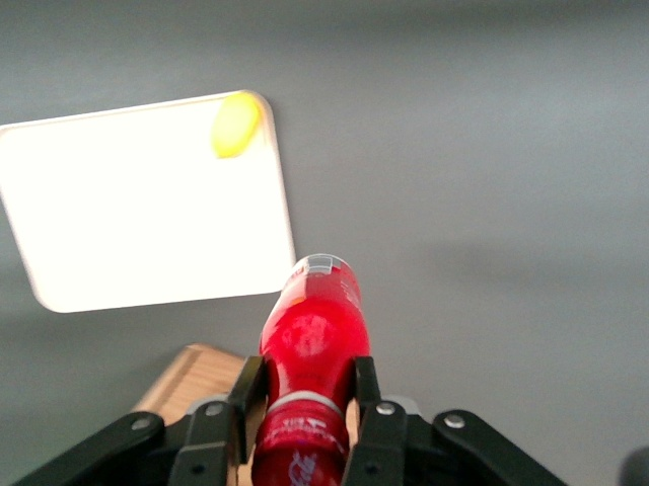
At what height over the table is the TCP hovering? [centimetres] 36.6
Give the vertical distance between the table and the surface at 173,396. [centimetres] 9.4
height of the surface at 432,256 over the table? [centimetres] 0.0
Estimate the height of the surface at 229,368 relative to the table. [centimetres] 3.7
